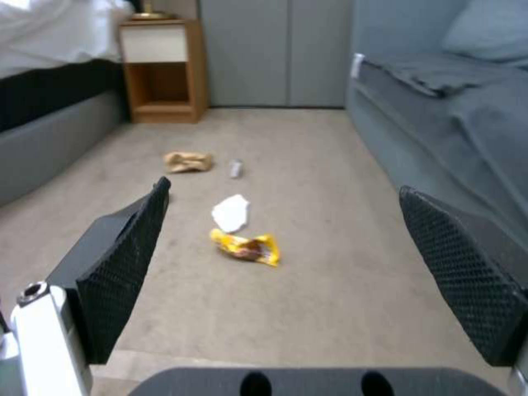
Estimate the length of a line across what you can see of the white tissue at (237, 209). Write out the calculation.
Real size ≈ 13.4 cm
Endpoints: (216, 224), (249, 202)
Apparent size = √((249 − 216)² + (224 − 202)²) = 40 px
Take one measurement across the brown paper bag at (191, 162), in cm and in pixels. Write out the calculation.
Real size ≈ 19.3 cm
Endpoints: (164, 162), (212, 162)
Apparent size = 212 − 164 = 48 px
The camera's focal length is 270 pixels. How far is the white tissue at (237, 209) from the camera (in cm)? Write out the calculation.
Distance from the camera = focal length × real size ÷ apparent size = 270 × 13.4 ÷ 40 = 90.5 cm
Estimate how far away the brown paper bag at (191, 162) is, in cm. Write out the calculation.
Distance from the camera = focal length × real size ÷ apparent size = 270 × 19.3 ÷ 48 = 108.6 cm
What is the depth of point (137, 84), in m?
1.568
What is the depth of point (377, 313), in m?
0.578
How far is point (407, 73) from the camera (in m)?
0.808
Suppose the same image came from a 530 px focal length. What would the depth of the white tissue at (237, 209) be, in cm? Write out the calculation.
Distance from the camera = focal length × real size ÷ apparent size = 530 × 13.4 ÷ 40 = 177.6 cm
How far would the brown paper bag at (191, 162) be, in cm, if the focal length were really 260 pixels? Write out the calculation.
Distance from the camera = focal length × real size ÷ apparent size = 260 × 19.3 ÷ 48 = 104.5 cm
